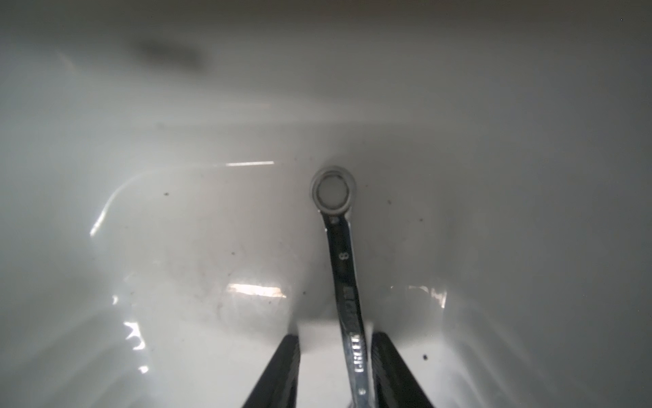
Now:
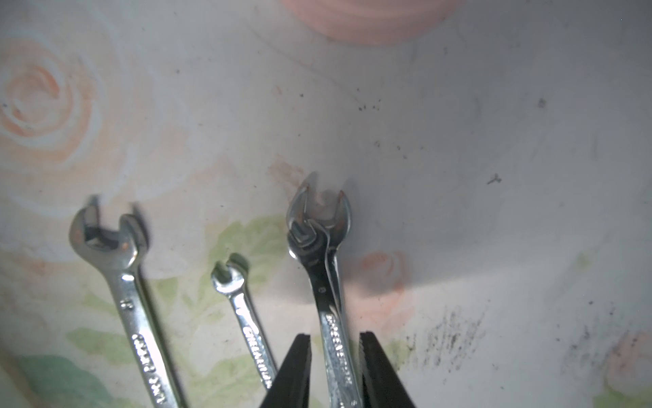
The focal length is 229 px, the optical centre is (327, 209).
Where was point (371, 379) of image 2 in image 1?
on the gripper
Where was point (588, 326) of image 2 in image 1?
out of view
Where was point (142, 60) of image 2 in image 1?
out of view
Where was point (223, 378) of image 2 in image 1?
out of view
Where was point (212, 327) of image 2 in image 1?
out of view
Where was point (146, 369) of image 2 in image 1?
out of view
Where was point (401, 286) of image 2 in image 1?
out of view
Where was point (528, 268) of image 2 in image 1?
out of view
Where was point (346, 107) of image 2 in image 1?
out of view
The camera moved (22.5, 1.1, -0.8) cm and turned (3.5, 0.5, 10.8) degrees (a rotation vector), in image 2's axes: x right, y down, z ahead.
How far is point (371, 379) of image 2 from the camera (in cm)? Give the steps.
In image 1: it moves with the camera, so can't triangulate
Depth: about 7.0 cm
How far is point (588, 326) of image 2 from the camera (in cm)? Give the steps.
In image 1: out of view, so can't triangulate
Depth: about 12.2 cm
